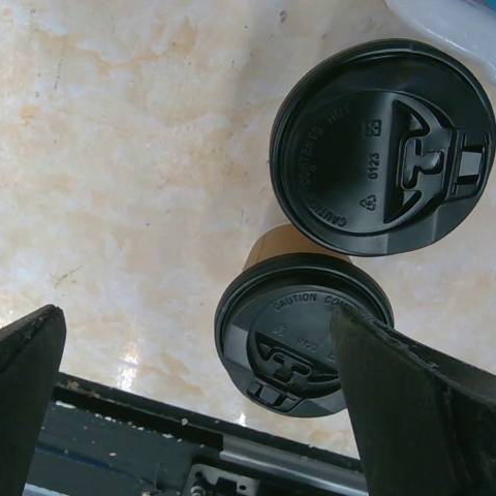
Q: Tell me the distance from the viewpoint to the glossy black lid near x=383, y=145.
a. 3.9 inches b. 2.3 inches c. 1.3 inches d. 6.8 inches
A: d
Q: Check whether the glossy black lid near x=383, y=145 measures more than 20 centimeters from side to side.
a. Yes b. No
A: b
